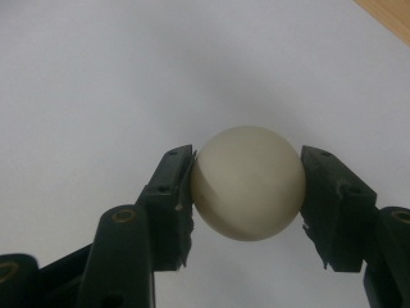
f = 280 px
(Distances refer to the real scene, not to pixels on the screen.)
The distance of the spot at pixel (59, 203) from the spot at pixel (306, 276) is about 20 centimetres.
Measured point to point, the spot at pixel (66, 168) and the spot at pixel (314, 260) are 21 centimetres apart.
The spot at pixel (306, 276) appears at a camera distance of 22 centimetres.
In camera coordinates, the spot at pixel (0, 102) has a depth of 24 centimetres.
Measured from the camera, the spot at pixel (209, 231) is 22 centimetres away.
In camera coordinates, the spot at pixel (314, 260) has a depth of 22 centimetres.
